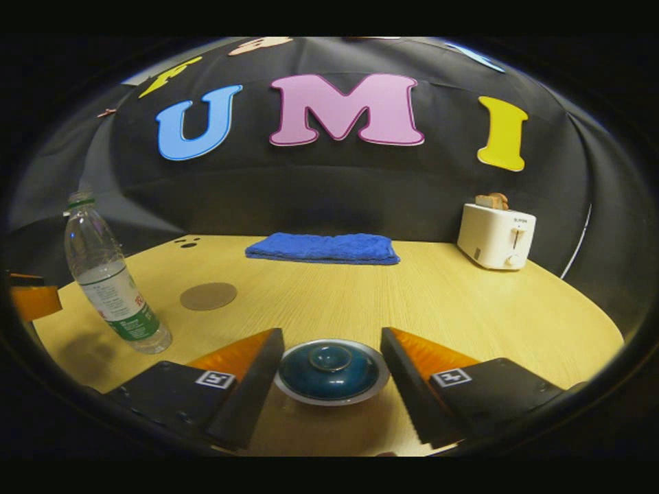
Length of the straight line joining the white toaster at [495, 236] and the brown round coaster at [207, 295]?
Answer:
57.1 centimeters
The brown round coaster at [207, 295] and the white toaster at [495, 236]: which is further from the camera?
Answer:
the white toaster
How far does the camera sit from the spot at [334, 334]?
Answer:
21.4 centimeters
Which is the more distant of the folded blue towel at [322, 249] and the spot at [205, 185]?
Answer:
the spot at [205, 185]
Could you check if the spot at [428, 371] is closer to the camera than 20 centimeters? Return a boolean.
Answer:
true
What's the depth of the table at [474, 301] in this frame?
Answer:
25.8 centimeters
